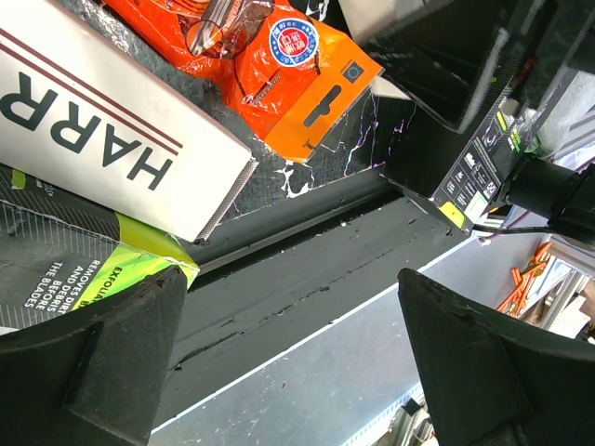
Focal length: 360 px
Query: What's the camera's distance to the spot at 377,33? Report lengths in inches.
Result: Approximately 7.9 in
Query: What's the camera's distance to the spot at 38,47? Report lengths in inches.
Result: Approximately 4.6 in
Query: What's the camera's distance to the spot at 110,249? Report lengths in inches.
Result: Approximately 5.7 in
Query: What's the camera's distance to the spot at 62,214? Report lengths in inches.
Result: Approximately 5.1 in
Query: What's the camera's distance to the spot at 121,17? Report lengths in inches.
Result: Approximately 6.0 in
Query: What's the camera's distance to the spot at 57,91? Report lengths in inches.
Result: Approximately 4.9 in
